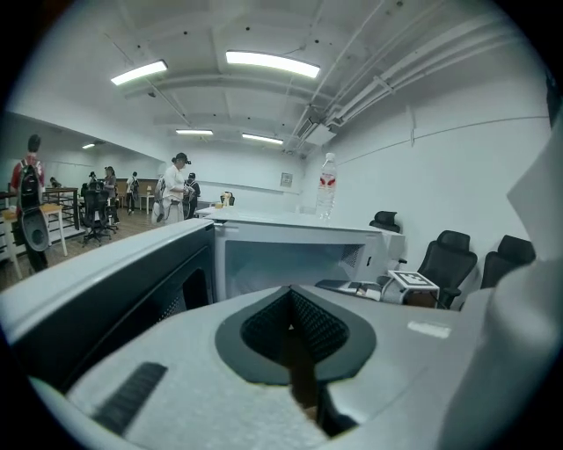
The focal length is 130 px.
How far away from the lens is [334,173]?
1.372 ft

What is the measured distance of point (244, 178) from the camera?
4648 mm

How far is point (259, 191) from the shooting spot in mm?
4886

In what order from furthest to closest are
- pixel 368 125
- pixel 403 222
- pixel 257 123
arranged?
pixel 257 123 > pixel 368 125 > pixel 403 222

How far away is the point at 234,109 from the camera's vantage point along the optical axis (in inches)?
110.99

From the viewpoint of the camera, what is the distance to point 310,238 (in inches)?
8.45

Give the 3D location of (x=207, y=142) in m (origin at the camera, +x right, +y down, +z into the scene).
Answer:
(-2.773, -2.939, 4.017)

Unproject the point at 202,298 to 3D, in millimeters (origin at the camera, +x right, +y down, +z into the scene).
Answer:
(-96, 90, 132)

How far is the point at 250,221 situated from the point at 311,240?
10.5cm

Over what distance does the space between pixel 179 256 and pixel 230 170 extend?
201.71 inches

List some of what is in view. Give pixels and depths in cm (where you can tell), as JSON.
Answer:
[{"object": "microwave", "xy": [299, 238], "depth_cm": 20.9}, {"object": "door", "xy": [106, 291]}, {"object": "water bottle", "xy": [325, 185]}]

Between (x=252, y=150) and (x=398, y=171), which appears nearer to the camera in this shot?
(x=398, y=171)

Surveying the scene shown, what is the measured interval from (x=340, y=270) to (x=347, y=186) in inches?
105.97

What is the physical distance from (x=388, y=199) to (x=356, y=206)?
67.5 cm

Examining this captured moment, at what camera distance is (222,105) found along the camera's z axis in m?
2.652

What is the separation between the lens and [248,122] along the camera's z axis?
135.88 inches

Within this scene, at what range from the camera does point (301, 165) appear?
5077 millimetres
